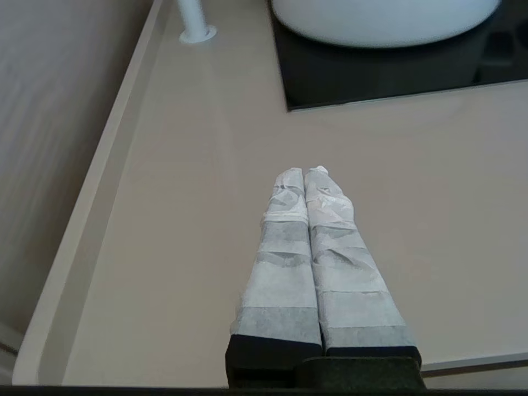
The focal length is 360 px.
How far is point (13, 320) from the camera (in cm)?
28.4
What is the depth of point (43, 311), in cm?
24.2
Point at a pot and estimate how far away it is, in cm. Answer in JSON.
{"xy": [383, 22], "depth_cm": 41.8}
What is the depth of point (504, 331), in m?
0.228
